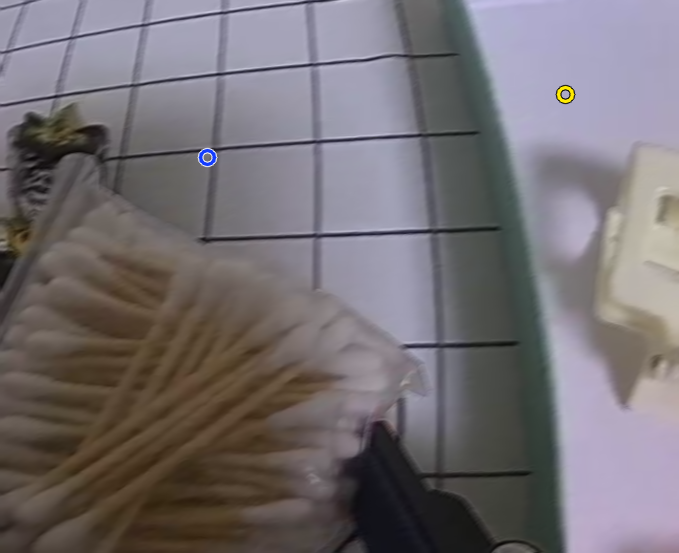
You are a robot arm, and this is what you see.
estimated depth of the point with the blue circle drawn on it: 17.7 cm.
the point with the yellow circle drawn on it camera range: 16.7 cm.
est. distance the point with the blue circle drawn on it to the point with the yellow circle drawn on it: 10.3 cm.
